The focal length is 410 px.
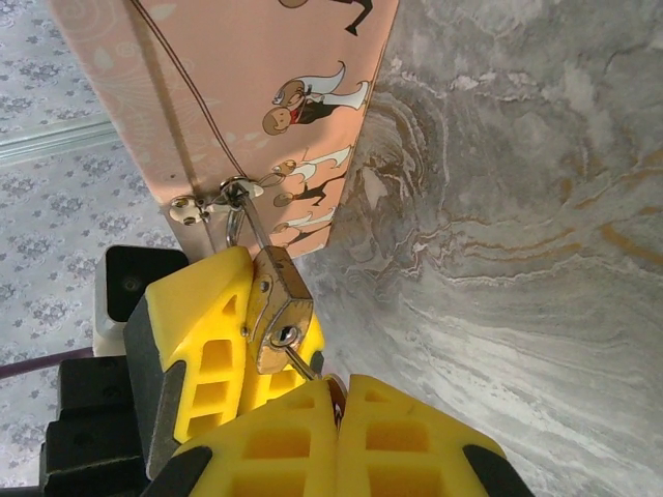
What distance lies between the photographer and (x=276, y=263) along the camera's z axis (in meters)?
0.115

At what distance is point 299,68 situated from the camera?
0.122 m

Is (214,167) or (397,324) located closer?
(214,167)

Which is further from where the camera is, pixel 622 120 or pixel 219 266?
pixel 219 266

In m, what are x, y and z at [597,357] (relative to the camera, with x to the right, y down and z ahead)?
(0.059, 0.025, 0.090)

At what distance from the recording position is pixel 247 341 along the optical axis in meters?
0.119

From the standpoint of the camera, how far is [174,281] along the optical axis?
12.6 cm

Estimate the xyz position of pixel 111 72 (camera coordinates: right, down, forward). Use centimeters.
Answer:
(-5.3, -4.2, 9.5)

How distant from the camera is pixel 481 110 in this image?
0.098 meters

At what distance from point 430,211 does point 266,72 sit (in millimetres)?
68

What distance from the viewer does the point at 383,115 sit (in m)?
0.145

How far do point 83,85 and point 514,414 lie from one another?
0.737 m

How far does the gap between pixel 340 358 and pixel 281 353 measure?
0.256 metres

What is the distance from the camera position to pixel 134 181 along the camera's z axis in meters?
0.713

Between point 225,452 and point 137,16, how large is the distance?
0.295 ft

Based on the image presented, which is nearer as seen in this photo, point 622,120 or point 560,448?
point 622,120

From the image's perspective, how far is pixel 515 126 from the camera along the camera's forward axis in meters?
0.090
